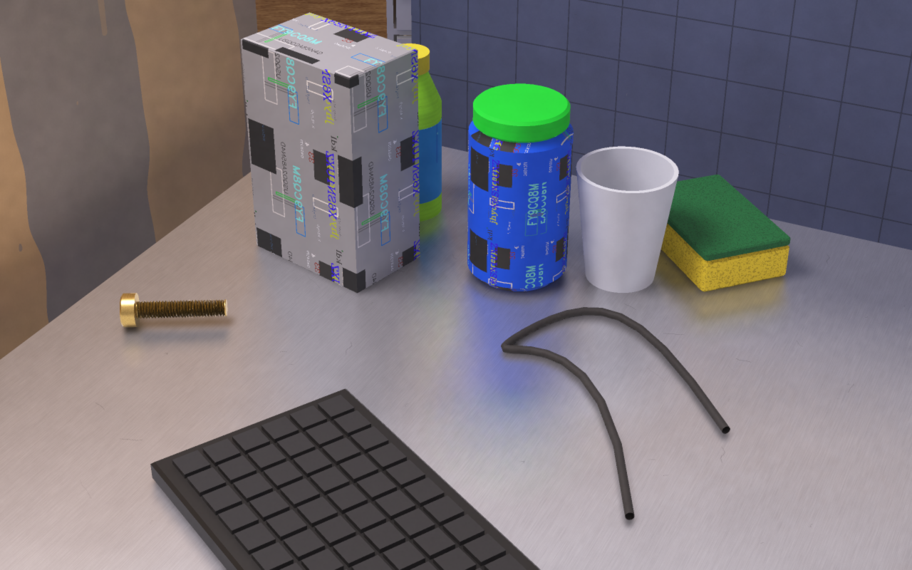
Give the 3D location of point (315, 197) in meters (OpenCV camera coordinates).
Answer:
(-0.096, -0.060, 1.002)

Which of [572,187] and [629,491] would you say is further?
[572,187]

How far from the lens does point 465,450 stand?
2.844 feet

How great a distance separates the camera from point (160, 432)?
880mm

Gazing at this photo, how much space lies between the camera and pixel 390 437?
2.802ft

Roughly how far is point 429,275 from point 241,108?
315 millimetres

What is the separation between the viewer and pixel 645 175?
3.360ft

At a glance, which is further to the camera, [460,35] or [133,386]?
[460,35]

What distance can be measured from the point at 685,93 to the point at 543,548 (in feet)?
2.029

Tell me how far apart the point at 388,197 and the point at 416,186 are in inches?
1.13

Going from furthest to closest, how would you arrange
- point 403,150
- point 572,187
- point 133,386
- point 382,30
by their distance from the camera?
point 382,30, point 572,187, point 403,150, point 133,386

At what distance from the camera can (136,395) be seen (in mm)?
913

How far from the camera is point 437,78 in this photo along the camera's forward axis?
4.637 feet

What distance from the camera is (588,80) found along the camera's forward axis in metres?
1.341

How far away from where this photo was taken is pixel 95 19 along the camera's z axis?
3.463ft

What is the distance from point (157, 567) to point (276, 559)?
0.069 metres

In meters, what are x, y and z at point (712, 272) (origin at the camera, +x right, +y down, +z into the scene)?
(0.176, -0.009, 1.010)
